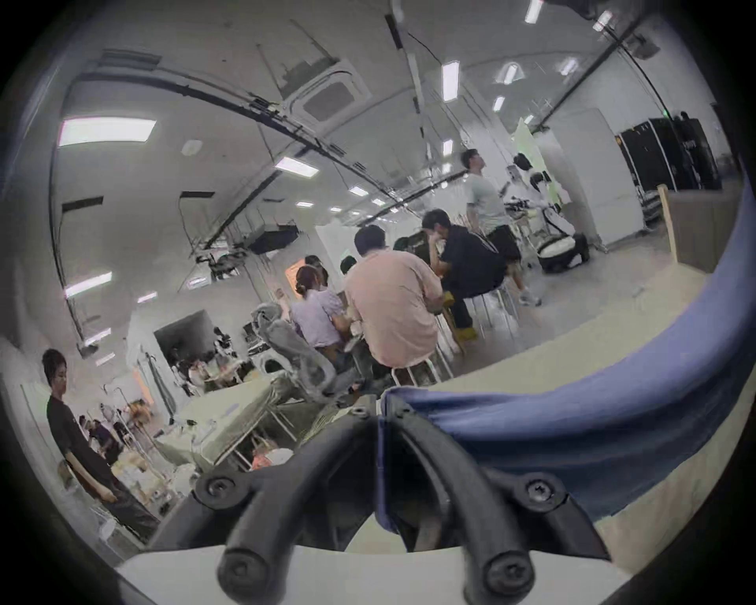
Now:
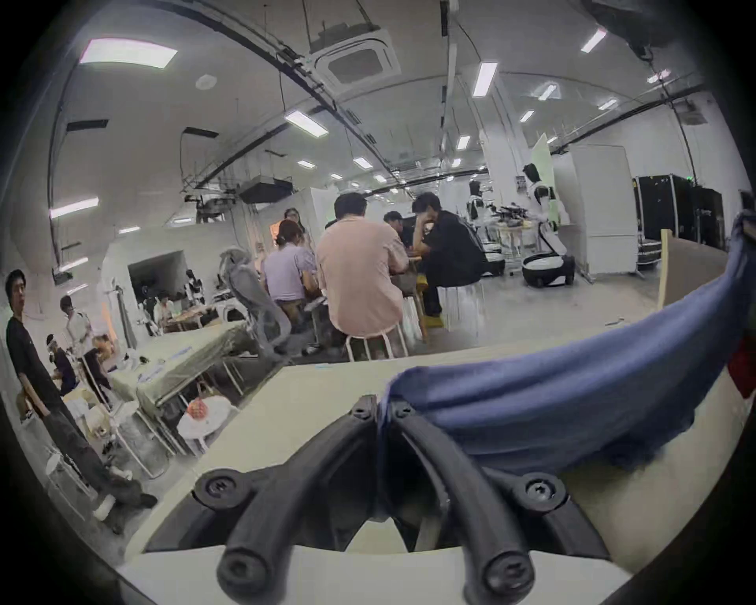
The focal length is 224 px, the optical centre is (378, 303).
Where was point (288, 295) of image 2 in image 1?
[326, 340]
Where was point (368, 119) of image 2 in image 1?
[352, 148]
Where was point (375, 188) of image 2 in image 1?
[376, 212]
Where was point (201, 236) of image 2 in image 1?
[219, 292]
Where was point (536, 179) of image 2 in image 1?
[528, 166]
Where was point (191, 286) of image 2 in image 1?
[221, 342]
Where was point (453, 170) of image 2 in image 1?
[445, 176]
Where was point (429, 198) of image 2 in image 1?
[436, 215]
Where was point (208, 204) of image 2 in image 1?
[220, 261]
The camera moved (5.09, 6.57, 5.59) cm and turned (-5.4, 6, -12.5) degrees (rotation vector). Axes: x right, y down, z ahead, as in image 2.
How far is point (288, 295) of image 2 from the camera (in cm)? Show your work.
Same point in image 1: (326, 340)
Lens distortion: small
Corrected for the turn = (326, 340) rotated by (5.4, -6, 12.5) degrees = (297, 305)
Parallax in y = 305 - 295 = 10 px
Pixels from centre = 305 - 303 = 2 px
Depth = (focal length × move down - pixels from centre × move ahead) / parallax = (224 × 6.57 - 2 × 5.59) / 10 = (1471.68 - 11.18) / 10 = 1460.5 / 10 = 146.1 cm
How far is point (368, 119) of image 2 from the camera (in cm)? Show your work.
Same point in image 1: (352, 148)
Lens distortion: too large to triangulate
Depth ≈ 545.6 cm
